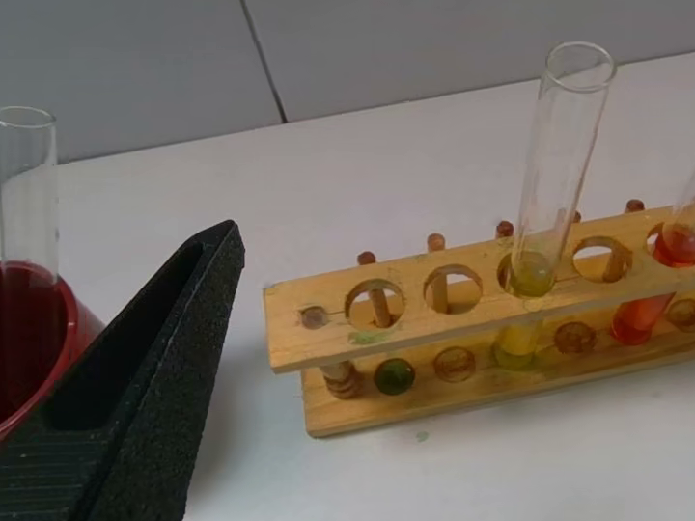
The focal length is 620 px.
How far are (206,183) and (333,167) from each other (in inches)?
3.23

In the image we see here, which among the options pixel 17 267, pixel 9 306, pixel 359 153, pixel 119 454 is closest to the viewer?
pixel 119 454

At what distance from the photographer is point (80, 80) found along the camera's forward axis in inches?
15.40

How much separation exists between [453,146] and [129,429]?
347mm

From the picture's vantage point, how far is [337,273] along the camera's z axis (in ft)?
0.817

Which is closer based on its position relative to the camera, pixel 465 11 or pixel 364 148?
pixel 465 11

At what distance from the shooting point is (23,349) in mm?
303

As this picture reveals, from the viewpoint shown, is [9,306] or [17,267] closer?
[17,267]

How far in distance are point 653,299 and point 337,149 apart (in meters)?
0.234

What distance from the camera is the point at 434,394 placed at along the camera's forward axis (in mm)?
295

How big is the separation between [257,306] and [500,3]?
23.2 centimetres

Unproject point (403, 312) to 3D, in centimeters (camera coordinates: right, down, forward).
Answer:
(2.2, 2.0, 23.7)

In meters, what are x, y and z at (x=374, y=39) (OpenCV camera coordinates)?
(0.018, -0.137, 0.384)

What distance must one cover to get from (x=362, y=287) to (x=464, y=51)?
0.222 m

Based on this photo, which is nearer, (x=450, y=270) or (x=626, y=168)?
(x=450, y=270)

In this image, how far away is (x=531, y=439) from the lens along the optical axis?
0.287m

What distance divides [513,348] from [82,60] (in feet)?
0.961

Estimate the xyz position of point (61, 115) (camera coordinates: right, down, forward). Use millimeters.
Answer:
(-175, -90, 411)

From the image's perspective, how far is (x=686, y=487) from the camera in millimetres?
261

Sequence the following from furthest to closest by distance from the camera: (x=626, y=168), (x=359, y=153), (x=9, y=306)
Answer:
(x=359, y=153) → (x=626, y=168) → (x=9, y=306)

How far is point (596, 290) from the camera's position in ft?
0.743

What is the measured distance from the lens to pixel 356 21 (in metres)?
0.373

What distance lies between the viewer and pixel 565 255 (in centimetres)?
23.5
